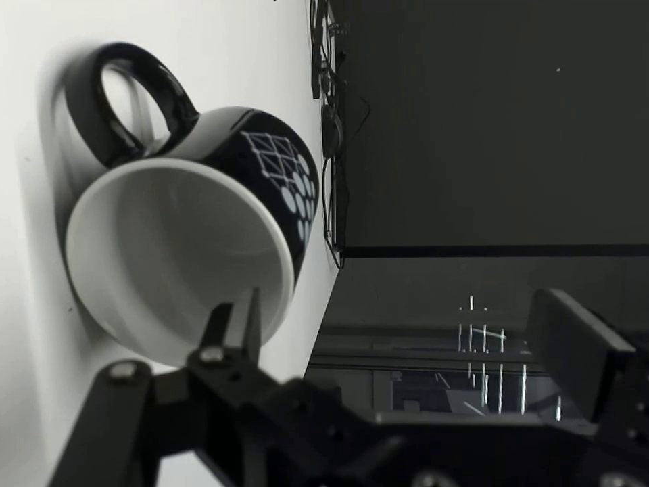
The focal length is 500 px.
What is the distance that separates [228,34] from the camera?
0.36m

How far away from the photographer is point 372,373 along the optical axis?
11.392ft

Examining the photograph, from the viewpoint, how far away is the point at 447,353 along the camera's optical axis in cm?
362.6

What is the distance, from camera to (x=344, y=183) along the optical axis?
127.0 centimetres

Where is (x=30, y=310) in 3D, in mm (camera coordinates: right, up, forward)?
(-90, -21, 149)

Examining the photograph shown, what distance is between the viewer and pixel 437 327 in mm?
3590

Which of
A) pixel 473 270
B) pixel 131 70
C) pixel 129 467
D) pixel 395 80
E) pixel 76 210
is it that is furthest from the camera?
pixel 473 270

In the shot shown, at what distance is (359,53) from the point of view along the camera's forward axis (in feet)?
4.08

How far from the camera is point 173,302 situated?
0.676 feet

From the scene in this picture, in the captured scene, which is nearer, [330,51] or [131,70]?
[131,70]

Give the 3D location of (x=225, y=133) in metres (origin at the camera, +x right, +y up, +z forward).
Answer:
(-0.036, 0.040, 0.179)

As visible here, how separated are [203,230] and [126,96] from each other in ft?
0.23

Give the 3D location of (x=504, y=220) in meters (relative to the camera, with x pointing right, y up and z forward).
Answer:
(0.485, 0.061, 1.368)

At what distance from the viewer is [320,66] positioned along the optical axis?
874mm

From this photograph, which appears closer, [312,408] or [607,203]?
[312,408]

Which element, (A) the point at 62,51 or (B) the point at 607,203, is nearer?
(A) the point at 62,51

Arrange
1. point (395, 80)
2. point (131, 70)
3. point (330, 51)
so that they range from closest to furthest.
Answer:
point (131, 70) → point (330, 51) → point (395, 80)

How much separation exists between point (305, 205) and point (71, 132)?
8.8 cm

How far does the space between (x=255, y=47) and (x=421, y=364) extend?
3.35 m

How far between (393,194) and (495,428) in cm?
127.5

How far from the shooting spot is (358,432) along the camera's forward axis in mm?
85

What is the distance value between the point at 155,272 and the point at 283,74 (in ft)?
1.42

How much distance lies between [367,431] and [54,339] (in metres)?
0.12
